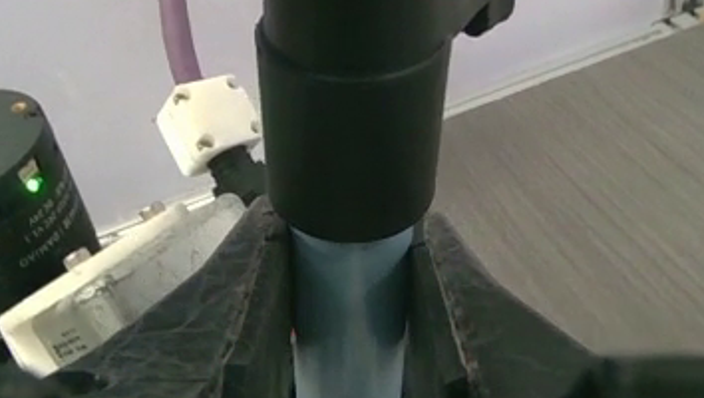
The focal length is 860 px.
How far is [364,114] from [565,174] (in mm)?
602

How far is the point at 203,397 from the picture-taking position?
0.073 m

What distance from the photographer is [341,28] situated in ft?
0.321

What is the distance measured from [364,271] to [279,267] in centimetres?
1.2

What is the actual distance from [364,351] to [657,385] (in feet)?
0.309

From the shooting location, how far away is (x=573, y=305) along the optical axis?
58.5cm

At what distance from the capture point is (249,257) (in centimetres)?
11.6

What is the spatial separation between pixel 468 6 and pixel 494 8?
0.041 feet

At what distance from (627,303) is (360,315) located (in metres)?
0.488

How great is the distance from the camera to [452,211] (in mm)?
674

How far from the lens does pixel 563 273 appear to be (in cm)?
60.6

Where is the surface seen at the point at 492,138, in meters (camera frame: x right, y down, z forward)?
(0.121, -0.053, 0.734)

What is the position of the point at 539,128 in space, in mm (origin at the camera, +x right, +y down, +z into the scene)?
(162, -61, 732)

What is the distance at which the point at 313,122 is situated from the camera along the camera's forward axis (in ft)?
0.348

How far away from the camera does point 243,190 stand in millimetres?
191

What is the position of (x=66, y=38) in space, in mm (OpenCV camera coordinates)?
(-233, -132, 700)

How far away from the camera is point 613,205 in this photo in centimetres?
64.7
